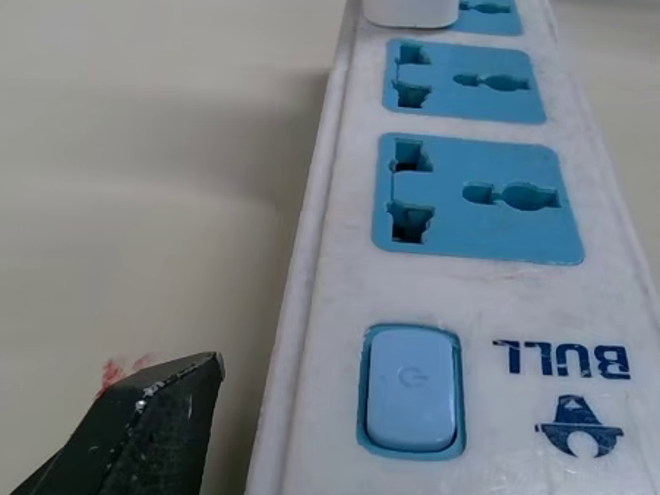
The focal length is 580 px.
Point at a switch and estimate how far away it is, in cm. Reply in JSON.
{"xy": [410, 390], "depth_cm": 7.1}
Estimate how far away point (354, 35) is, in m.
0.138
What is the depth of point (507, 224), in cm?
9.5
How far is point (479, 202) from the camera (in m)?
0.103
